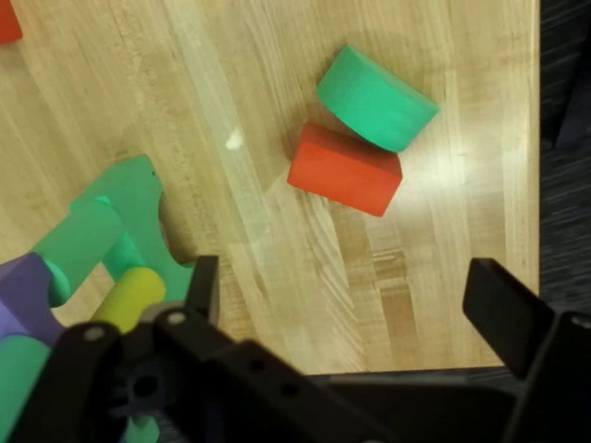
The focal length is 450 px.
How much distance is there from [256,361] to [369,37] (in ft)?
0.918

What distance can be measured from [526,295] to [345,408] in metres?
0.081

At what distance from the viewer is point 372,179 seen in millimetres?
328

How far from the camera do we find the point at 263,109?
35.1 centimetres

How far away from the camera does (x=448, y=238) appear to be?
389 mm

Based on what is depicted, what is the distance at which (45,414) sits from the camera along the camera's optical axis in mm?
78

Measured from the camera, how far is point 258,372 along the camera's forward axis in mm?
87

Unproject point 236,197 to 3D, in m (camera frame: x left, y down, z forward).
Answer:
(0.053, -0.021, 0.396)

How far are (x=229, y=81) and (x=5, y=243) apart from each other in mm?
314

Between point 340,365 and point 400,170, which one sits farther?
point 340,365

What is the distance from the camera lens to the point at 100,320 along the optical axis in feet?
0.954

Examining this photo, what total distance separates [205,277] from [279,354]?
0.378m

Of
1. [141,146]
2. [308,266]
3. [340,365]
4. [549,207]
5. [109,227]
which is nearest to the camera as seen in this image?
[109,227]

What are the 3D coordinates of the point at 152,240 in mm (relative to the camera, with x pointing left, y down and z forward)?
(117, 15, 362)

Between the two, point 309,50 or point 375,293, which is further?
point 375,293

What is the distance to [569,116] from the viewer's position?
1.091 m

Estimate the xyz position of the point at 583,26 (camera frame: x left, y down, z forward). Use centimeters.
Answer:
(-60.7, -41.4, 100.7)

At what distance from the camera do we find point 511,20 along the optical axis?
0.986 feet

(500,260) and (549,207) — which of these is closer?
(500,260)

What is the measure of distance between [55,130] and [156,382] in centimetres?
34.7

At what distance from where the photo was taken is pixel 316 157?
32.4cm

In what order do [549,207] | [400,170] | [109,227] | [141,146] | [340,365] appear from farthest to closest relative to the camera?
1. [549,207]
2. [340,365]
3. [141,146]
4. [400,170]
5. [109,227]

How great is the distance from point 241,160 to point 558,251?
1.215m
